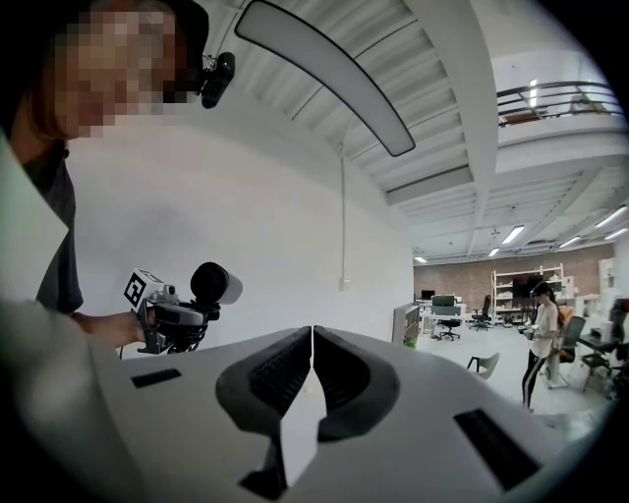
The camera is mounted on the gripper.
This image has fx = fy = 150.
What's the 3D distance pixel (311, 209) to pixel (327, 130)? That's roughly 30.2 inches.
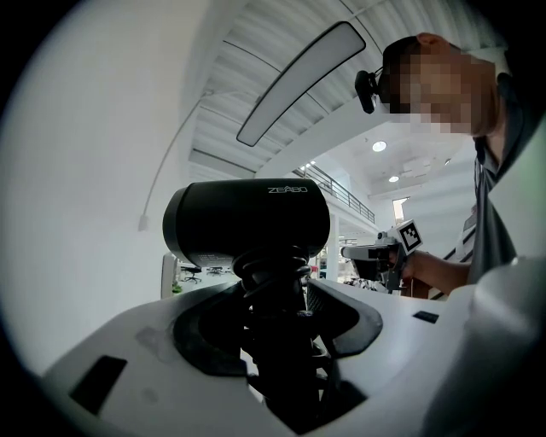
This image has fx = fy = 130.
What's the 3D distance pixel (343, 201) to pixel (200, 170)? That's roughly 172.0 inches.
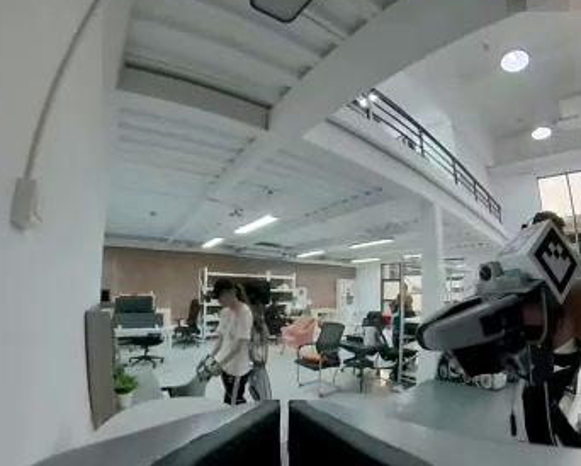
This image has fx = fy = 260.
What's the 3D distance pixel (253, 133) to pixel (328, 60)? That's roughly 32.4 inches.
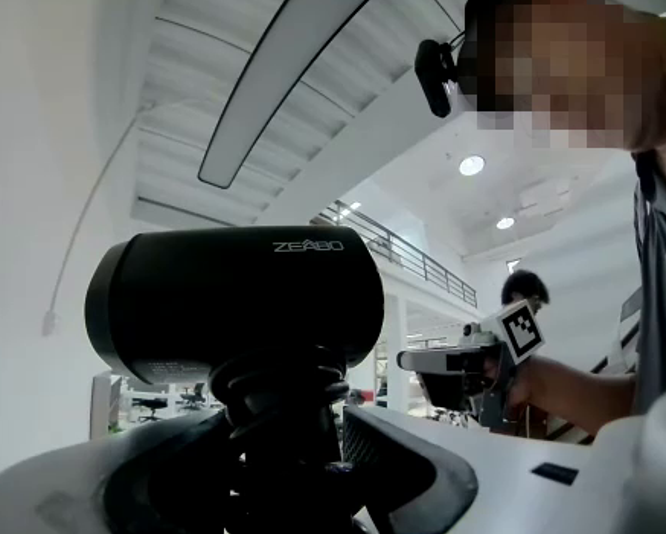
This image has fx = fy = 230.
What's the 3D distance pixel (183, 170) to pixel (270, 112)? That's roughly 39.3 inches.
